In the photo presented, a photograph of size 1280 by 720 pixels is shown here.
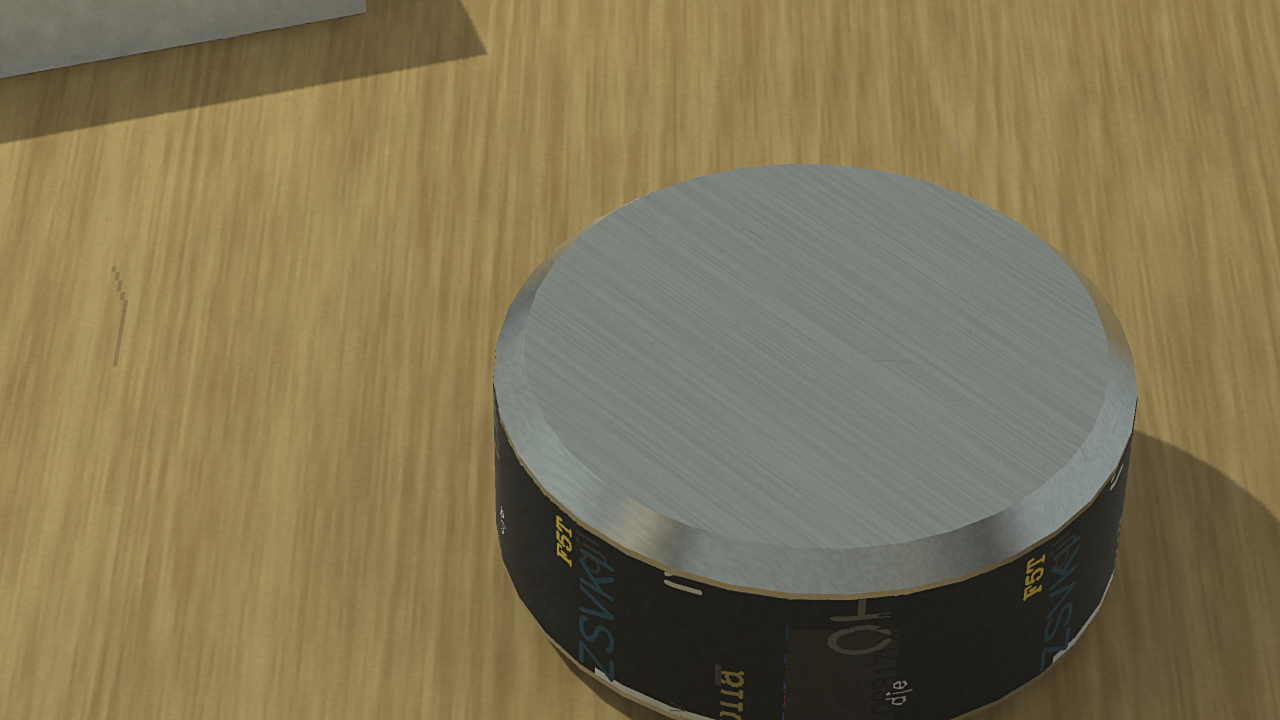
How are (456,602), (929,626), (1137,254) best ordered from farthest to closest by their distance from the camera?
(1137,254) → (456,602) → (929,626)

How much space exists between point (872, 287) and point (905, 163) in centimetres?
8.0

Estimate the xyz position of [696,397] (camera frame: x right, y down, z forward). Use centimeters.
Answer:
(0.7, 0.5, 48.7)

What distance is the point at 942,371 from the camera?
1.611 ft

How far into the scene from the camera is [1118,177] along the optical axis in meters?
0.578

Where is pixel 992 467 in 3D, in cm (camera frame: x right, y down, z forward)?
(4.5, 1.4, 47.7)

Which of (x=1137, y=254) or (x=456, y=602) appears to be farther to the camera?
(x=1137, y=254)

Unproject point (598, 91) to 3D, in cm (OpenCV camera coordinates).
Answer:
(-0.7, -4.2, 59.4)

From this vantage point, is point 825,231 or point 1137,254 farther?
point 1137,254

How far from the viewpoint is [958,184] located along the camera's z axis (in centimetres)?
57.7

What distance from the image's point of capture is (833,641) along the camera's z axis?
47.1cm

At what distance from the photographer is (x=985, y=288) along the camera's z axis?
504 millimetres

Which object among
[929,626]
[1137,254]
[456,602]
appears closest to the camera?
[929,626]

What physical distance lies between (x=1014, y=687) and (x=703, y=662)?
42mm

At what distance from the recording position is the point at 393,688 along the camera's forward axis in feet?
1.626

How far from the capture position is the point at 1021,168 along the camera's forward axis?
0.580 meters

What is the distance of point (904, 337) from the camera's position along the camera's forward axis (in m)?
0.496

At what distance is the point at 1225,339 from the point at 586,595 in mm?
119

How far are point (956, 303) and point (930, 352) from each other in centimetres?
1.1

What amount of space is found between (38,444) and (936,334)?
12.9 centimetres

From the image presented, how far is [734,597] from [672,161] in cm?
12.8

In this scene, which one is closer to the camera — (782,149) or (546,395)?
(546,395)

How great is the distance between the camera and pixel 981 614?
1.558 ft
